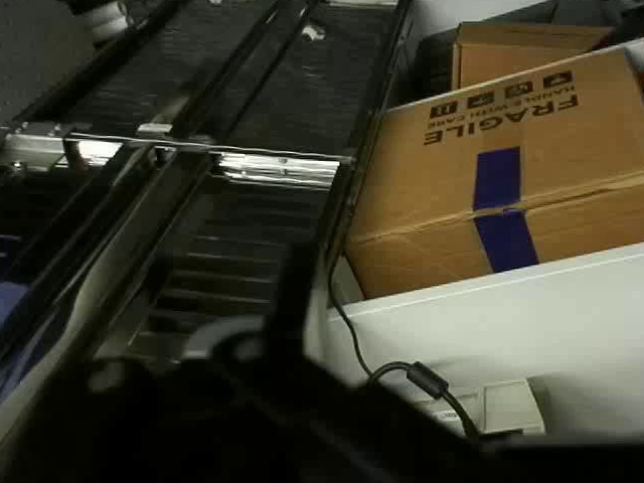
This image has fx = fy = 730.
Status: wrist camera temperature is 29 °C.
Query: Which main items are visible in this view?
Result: Cardboard boxes, a black cable, a white surface and dark panels with metallic strips.
Query: distance from the spot at (188, 209) to the brown cardboard box marked FRAGILE at pixel (596, 152)? In centimeters, please.
Result: Approximately 42.4 cm
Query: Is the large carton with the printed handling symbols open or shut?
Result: The large carton is shut.
Query: Estimate depth: the brown cardboard box marked FRAGILE at pixel (596, 152). In centimeters, please.
Result: Approximately 71.8 cm
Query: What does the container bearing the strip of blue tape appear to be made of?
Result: It appears to be made of cardboard.
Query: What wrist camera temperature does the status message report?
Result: The reported wrist camera temperature is 29 °C.
Query: what depth is the spot at (188, 209) at
In centimeters, please.
Result: Approximately 78.7 cm
